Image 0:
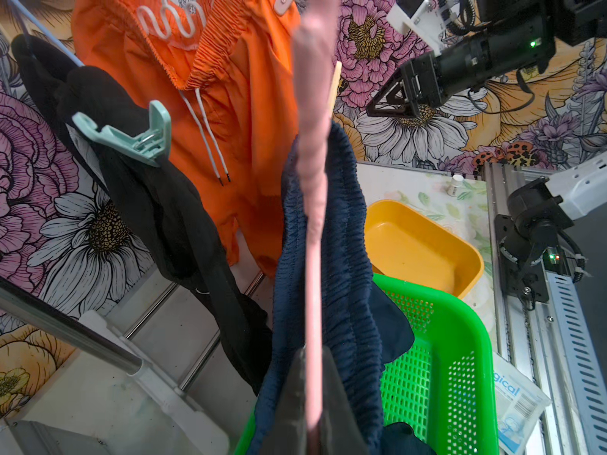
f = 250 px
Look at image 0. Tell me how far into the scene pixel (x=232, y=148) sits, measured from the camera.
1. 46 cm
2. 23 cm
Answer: 1.
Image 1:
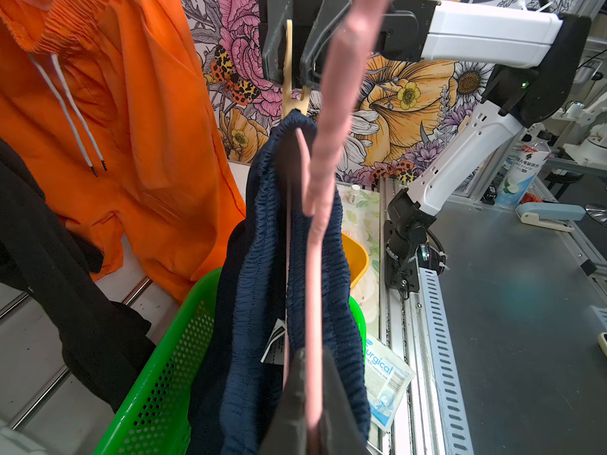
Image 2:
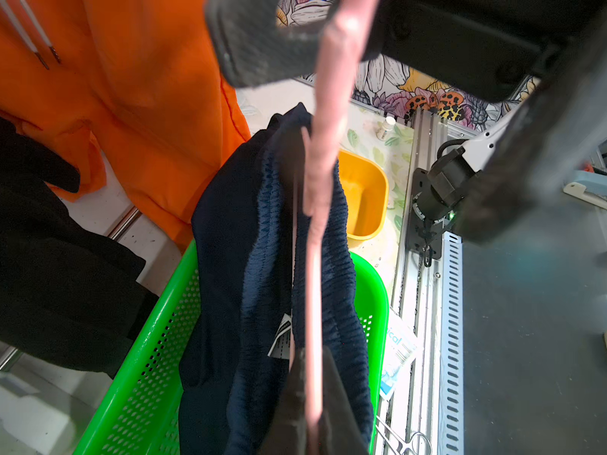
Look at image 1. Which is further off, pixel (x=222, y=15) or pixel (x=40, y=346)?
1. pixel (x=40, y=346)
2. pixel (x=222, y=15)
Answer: 2.
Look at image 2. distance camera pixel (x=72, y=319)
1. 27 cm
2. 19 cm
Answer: 2.
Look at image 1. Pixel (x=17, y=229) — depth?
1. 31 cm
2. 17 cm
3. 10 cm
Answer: 2.
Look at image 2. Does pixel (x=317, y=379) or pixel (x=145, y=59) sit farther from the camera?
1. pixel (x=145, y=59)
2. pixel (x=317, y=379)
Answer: 1.
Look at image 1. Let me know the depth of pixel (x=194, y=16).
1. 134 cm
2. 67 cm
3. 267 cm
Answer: 2.
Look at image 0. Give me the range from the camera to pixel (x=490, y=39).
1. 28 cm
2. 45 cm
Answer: 1.
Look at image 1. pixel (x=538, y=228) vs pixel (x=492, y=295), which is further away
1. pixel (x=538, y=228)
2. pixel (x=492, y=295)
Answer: 1.
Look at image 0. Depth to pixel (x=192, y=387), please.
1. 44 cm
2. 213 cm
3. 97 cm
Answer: 1.
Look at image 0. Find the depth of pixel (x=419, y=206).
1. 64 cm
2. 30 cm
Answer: 1.
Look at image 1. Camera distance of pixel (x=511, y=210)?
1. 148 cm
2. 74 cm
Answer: 2.
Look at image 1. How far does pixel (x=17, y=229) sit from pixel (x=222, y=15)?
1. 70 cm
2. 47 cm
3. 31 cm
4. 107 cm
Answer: 1.
